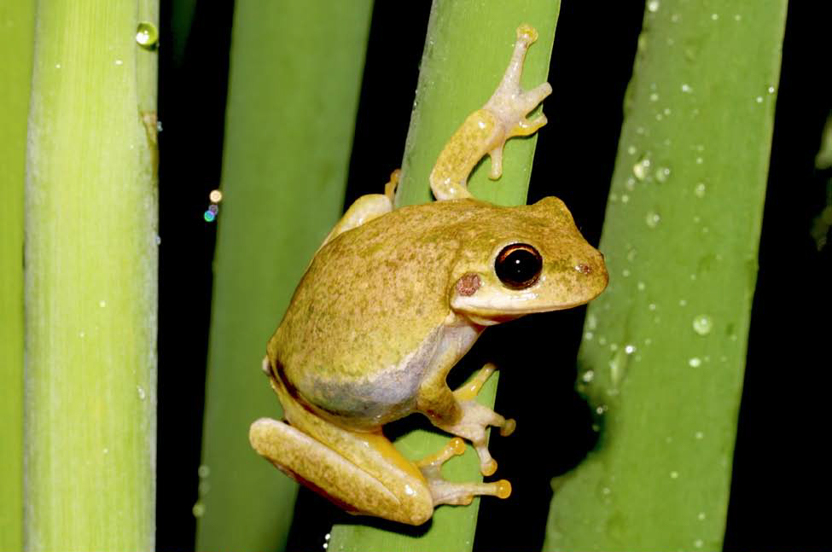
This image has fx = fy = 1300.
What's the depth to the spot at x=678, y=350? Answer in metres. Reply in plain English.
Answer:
0.117 m, roughly.
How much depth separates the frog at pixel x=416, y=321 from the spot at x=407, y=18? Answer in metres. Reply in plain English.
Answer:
The spot at x=407, y=18 is 0.032 m farther back.
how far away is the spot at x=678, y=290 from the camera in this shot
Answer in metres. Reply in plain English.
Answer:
Roughly 0.117 m from the viewpoint.
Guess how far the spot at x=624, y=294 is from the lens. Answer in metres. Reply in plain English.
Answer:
Its depth is about 0.121 m.
